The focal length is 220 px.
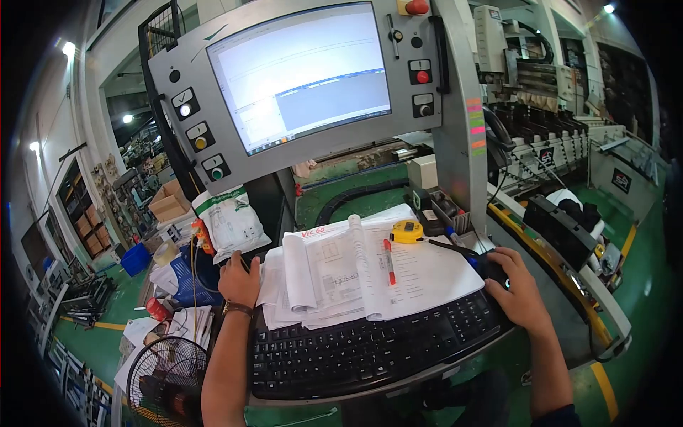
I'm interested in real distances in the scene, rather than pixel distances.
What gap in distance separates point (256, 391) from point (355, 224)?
1.398ft

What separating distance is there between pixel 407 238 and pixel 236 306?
1.327 feet

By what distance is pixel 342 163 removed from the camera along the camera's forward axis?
12.472ft

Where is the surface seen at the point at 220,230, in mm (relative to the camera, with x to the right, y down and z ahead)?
(-431, 51, 657)

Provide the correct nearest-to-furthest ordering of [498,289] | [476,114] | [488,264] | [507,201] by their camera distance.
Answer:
[498,289] < [488,264] < [476,114] < [507,201]

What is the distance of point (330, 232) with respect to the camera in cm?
58.1

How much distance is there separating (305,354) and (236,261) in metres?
0.264

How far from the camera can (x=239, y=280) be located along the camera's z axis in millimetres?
411

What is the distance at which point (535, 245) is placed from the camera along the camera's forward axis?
853 millimetres

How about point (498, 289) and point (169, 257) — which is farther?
point (169, 257)

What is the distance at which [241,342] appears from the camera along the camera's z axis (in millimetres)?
323

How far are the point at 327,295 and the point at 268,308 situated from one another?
0.434 feet

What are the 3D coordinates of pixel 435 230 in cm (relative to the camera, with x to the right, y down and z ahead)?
(20.9, 3.7, 49.1)

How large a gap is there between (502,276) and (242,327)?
1.618 feet

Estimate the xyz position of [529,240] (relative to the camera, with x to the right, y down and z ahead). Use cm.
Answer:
(102.0, 14.3, 90.9)

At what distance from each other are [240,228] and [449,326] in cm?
68.2

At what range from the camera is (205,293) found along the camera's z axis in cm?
86.0

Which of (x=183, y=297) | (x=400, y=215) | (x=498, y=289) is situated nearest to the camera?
(x=498, y=289)

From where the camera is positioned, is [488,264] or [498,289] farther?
[488,264]

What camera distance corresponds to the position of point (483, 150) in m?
0.437

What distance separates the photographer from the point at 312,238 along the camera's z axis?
22.62 inches

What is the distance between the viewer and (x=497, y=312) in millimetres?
282

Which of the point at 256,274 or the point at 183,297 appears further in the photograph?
the point at 183,297
